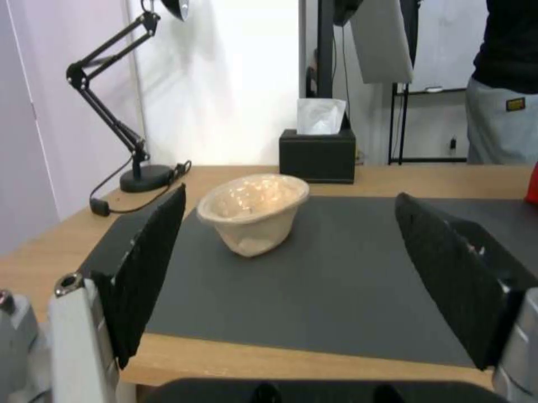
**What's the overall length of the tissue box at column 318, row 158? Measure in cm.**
19.9 cm.

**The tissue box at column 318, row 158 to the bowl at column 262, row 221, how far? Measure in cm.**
35.1 cm.

